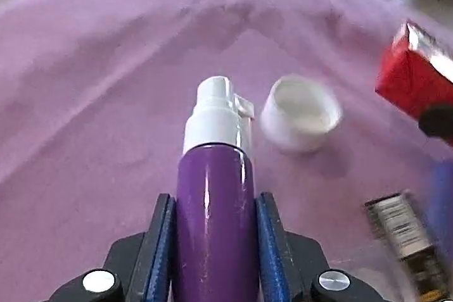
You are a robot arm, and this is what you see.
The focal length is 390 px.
1. If you covered the left half of this photo with your hand, would most of the white cap at pixel <301, 120> still be visible? Answer in JSON.
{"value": "yes"}
2. If the white cap at pixel <301, 120> were knocked straight sideways toward the closer of the photo's left and right edges, which edge would it head for, right or left? Answer in JSON.
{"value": "right"}
